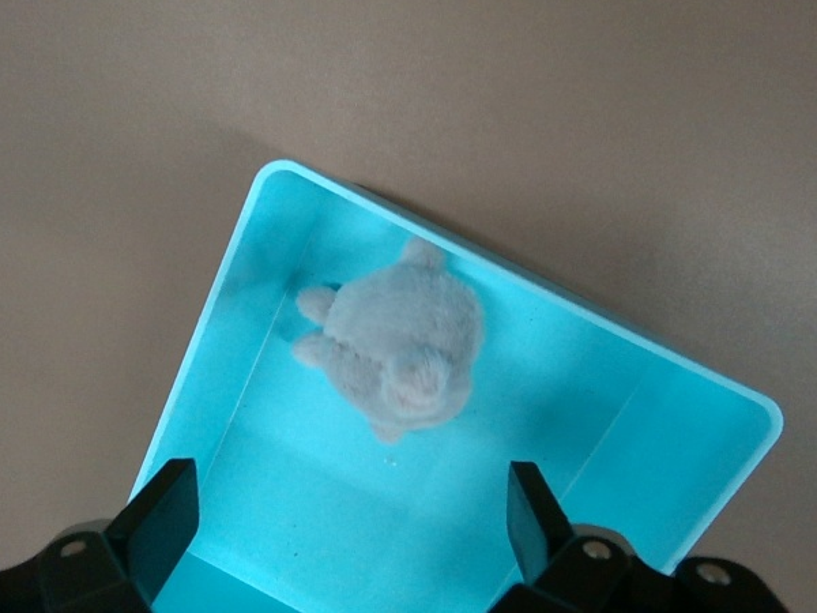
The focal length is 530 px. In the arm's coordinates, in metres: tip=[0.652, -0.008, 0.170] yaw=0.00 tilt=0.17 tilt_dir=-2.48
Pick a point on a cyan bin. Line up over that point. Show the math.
Cyan bin: pixel (219, 354)
Spot straight below the gripper: (384, 397)
Offset right in the image ≈ -0.092 m
Offset up in the image ≈ 0.008 m
Image right, in the arm's axes = (cos(yaw), sin(yaw)) = (cos(0.00), sin(0.00)) = (1.000, 0.000)
Image up, in the arm's axes = (-sin(yaw), cos(yaw)) = (0.000, 1.000)
Move = offset right × image right + offset up × image up = -0.092 × (1.000, 0.000) + 0.008 × (0.000, 1.000) = (-0.092, 0.008) m
Goal = tip + move = (0.652, -0.008) + (-0.092, 0.008) = (0.560, 0.000) m
Distance to move = √((-0.092)² + 0.008²) = 0.092 m
Lined up before the move (within 0.02 m)? 0.092 ≥ 0.02, so no
